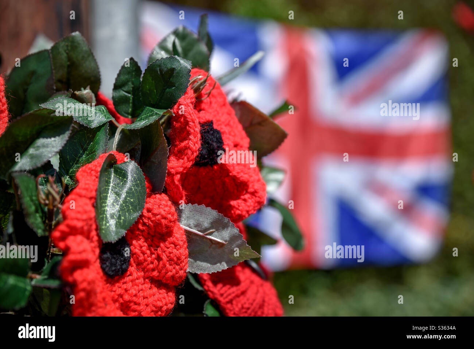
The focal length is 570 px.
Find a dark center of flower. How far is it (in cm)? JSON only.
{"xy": [209, 145], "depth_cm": 35.8}
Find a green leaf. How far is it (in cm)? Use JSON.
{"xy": [119, 198], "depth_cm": 31.8}
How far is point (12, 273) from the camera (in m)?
0.296
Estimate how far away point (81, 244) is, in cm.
29.1
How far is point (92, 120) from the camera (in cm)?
34.0
